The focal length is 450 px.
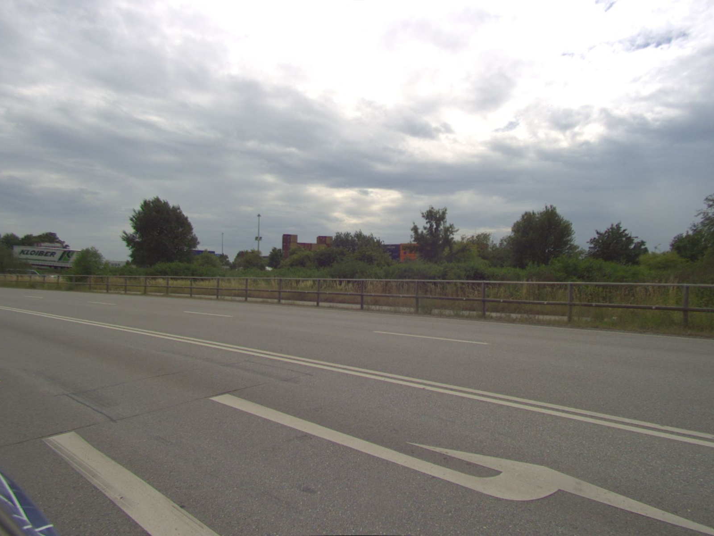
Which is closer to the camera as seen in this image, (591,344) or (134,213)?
(591,344)

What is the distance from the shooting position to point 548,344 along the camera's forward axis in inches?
348

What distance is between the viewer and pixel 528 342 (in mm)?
8900

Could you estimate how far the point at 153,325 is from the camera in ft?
40.4

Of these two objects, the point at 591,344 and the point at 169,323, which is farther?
the point at 169,323

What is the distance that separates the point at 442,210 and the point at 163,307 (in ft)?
103

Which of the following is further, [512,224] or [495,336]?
[512,224]

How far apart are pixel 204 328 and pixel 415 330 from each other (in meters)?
5.45

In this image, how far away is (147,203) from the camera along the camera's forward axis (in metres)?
67.7

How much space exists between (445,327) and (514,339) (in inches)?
96.2

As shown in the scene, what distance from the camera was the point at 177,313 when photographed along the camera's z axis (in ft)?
53.3

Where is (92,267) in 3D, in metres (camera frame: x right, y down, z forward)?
(-26.24, -0.08, 44.43)

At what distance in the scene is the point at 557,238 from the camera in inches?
2175

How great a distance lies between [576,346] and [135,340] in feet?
29.9

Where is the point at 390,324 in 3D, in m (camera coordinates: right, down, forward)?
(0.93, 1.51, 12.22)

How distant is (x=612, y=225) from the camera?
56.4 m

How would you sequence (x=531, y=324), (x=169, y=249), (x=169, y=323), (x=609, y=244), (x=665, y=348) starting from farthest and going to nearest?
(x=169, y=249), (x=609, y=244), (x=169, y=323), (x=531, y=324), (x=665, y=348)

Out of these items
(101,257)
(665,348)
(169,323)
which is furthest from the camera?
(101,257)

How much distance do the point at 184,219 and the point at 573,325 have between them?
67881 mm

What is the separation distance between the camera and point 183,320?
13.7 meters

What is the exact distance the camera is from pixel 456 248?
46.4 metres

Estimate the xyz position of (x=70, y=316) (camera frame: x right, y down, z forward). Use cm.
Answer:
(-970, 160, 1519)

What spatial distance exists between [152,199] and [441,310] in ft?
216
